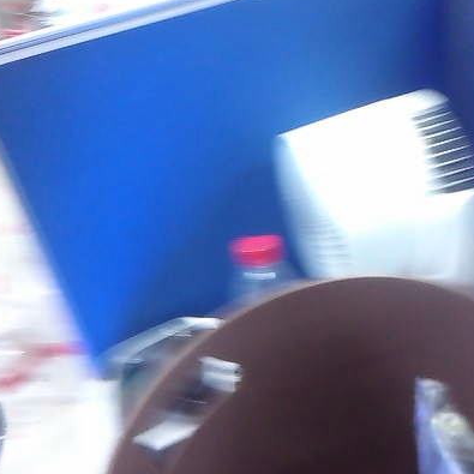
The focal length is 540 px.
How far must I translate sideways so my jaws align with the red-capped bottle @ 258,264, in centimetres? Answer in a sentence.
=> I'd say 0.1 cm right.
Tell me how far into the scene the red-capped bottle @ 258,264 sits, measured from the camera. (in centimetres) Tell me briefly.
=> Around 54.3 cm.
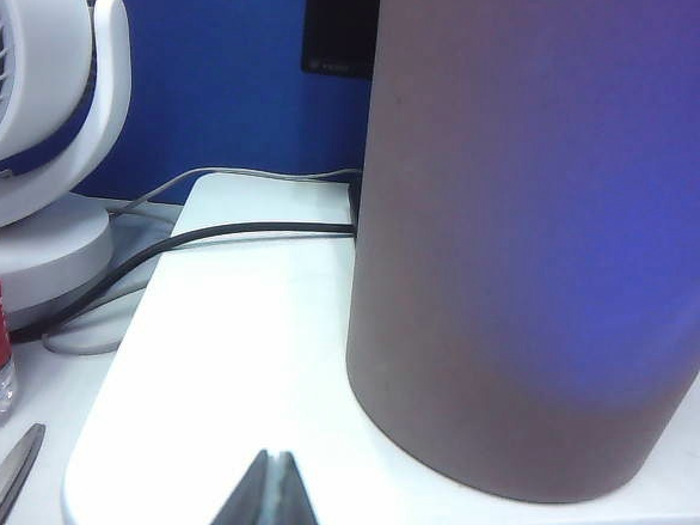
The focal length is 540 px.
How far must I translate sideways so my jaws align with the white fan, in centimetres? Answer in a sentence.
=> I'd say 17.7 cm left.
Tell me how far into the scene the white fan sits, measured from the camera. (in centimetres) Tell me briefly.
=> Around 32.6 cm.
